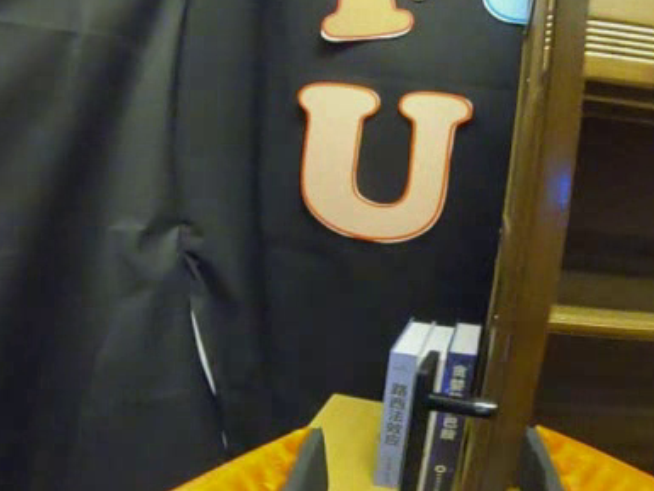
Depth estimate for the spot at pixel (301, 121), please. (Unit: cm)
104.0

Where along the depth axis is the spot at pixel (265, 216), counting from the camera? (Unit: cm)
111.4

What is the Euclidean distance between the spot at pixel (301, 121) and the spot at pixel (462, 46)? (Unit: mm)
353

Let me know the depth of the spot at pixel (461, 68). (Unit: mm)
902

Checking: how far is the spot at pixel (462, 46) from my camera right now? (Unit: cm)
89.3

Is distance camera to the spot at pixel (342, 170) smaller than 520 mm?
No.

